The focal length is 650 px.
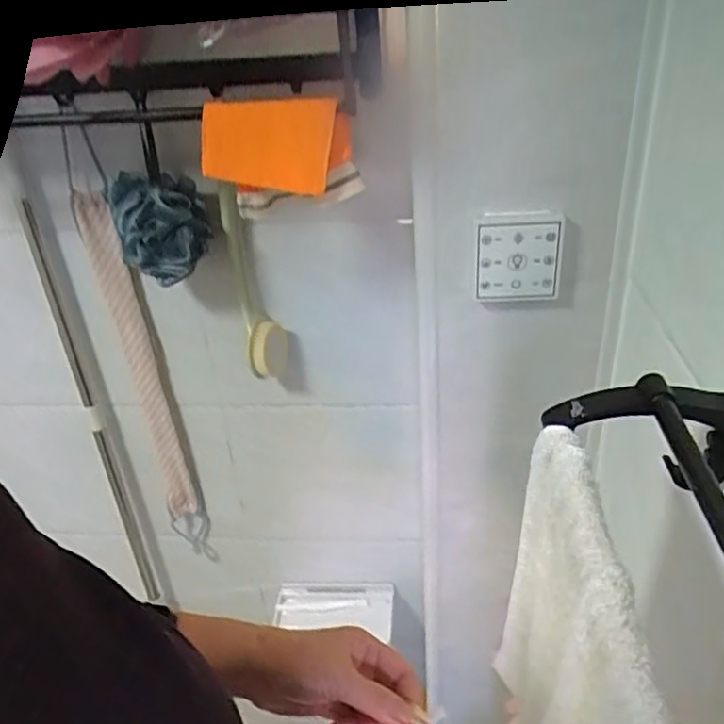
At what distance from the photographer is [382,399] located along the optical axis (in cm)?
99.0

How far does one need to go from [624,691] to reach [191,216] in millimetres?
682

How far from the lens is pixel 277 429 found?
105.6 cm

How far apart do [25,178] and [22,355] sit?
263 millimetres

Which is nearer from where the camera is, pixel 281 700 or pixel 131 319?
pixel 281 700

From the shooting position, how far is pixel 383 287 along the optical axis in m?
0.884

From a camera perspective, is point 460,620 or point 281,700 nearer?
point 281,700

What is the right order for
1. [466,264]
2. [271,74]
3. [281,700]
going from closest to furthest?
1. [281,700]
2. [466,264]
3. [271,74]

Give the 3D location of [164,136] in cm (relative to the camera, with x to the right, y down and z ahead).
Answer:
(-24.8, -28.4, 82.1)

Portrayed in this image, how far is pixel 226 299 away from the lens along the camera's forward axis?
89.9cm

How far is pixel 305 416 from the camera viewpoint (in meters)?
1.052

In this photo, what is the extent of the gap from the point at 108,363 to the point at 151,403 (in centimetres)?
9.1

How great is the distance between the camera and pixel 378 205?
0.772 m

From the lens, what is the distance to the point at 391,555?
3.824 ft

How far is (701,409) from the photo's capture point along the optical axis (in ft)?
1.409

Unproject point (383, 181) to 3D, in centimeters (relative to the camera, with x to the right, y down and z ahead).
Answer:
(2.4, -20.1, 72.7)

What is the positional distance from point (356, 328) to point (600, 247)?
0.381 metres

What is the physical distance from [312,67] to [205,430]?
0.579 m

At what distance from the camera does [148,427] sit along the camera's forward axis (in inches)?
41.47

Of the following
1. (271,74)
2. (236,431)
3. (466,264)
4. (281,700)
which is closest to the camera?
(281,700)

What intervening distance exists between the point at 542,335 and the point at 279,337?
406mm

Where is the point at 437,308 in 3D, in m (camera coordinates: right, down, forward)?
(0.079, -0.056, 0.682)
